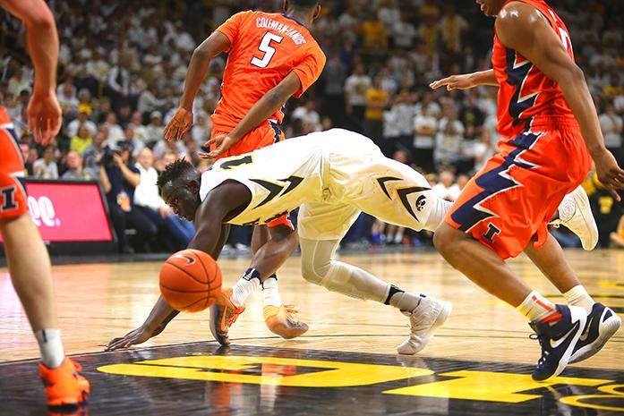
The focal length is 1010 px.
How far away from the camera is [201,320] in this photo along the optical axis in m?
6.84

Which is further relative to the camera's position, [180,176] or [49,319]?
[180,176]

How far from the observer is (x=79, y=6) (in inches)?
774

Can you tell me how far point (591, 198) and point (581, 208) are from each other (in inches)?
622

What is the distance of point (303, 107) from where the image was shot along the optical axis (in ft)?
68.0

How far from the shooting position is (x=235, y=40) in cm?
651

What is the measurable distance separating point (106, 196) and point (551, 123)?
11.0 metres

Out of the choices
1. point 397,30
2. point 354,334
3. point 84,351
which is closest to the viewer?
point 84,351

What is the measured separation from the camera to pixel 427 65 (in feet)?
81.4

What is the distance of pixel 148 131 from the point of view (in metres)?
17.6

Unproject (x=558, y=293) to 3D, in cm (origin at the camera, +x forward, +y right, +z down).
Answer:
(910, 222, 78)

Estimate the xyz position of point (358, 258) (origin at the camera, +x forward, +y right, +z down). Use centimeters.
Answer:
(1491, 69, 74)

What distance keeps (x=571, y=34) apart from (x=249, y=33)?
74.5ft

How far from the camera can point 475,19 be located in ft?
93.2

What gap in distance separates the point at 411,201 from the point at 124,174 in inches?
393

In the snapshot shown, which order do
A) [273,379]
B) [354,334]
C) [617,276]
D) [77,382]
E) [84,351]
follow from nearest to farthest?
[77,382] < [273,379] < [84,351] < [354,334] < [617,276]

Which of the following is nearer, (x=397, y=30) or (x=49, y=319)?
(x=49, y=319)

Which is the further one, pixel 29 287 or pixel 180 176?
pixel 180 176

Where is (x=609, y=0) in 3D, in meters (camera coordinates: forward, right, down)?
(29.36, 8.66, -6.05)

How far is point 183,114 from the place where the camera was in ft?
20.2

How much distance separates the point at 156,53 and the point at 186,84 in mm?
14121

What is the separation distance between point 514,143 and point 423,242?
52.6 feet

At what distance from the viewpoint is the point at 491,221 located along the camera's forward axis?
444cm
